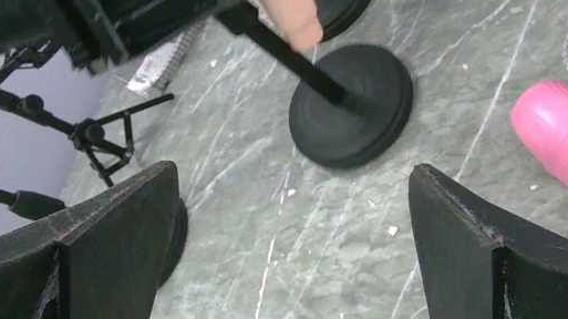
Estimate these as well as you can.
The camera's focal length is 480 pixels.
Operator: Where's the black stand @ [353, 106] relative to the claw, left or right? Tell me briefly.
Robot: Looks like right.
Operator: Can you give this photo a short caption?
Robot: Black stands on a marbled surface
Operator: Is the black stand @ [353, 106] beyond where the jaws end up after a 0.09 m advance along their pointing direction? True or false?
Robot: true
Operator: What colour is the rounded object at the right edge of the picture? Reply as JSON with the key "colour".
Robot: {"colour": "pink"}
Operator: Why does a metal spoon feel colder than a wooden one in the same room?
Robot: Metal conducts heat away from your hand faster than wood does.
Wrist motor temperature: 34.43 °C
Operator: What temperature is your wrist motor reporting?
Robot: My wrist motor is reporting 34.43 °C.
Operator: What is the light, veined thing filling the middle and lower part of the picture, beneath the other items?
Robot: A marble-patterned surface
